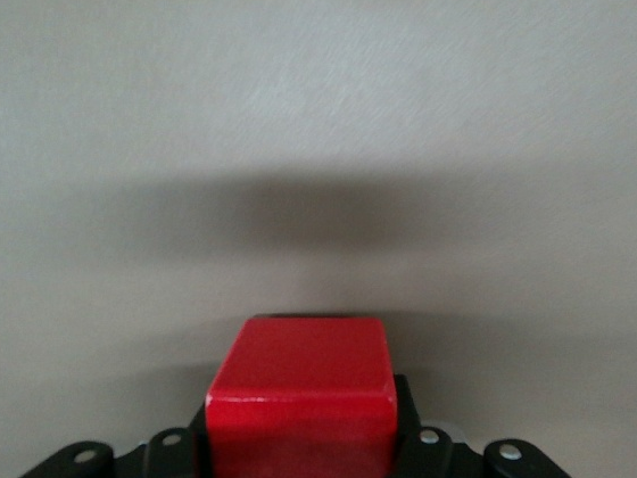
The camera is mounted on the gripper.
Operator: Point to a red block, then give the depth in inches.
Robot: (299,390), 4.5 inches
